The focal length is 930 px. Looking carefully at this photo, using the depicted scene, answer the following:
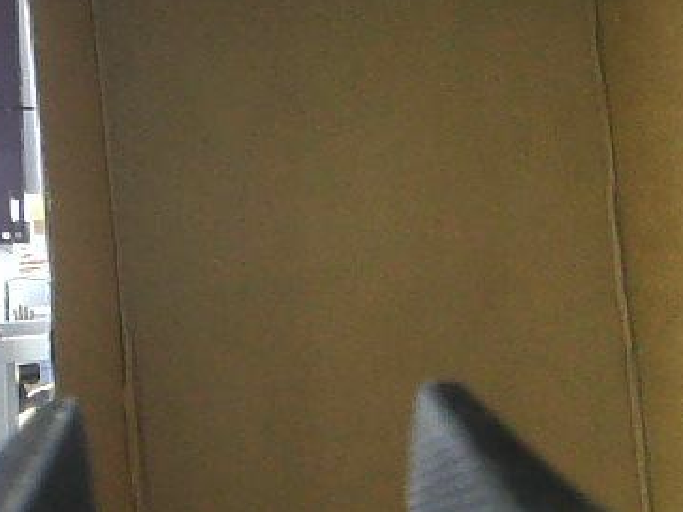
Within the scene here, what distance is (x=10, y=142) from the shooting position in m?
4.664

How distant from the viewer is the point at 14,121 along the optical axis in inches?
183.85

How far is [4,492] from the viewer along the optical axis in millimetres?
90

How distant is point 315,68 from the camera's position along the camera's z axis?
0.952 feet

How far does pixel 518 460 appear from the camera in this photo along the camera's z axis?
0.325 feet

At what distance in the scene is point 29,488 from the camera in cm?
9.1
